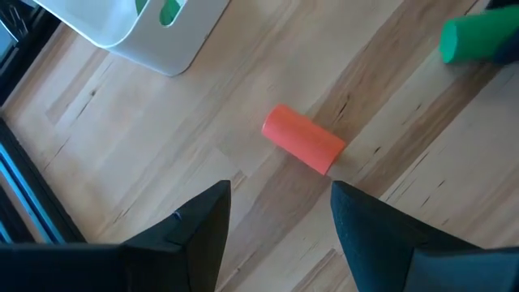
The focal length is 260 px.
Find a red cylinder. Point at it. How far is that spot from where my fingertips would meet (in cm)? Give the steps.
Where the fingertips would meet: pixel (285, 194), depth ≈ 11.0 cm
Red cylinder: pixel (304, 140), depth ≈ 19.8 cm
Forward = object depth − fingertip depth = 19.8 − 11.0 = 8.8 cm
Right of the fingertips ≈ 2.2 cm
Down from the fingertips ≈ -2.5 cm
Total distance = √(forward² + right² + down²) = √(8.8² + 2.2² + (-2.5)²) = 9.4 cm
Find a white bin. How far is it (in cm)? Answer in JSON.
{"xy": [155, 36], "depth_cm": 20.8}
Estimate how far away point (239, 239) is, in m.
0.230
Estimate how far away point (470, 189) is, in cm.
18.5
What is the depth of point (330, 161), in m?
0.189
